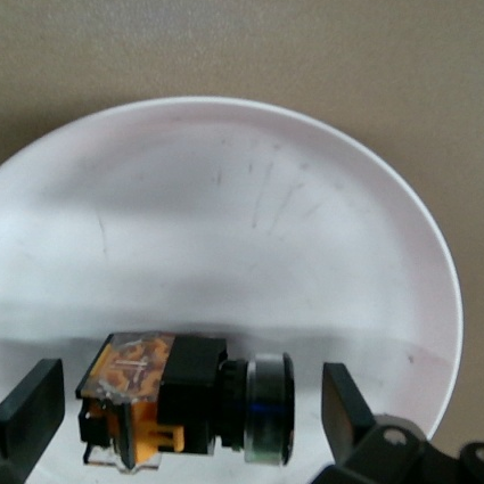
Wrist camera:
Which is it in the photo: is the component located at 158,392 to the left or to the right of the plate located at 235,219? Answer: left
The plate located at 235,219 is the goal: which vertical direction on screen gets the component located at 158,392 there? Answer: up
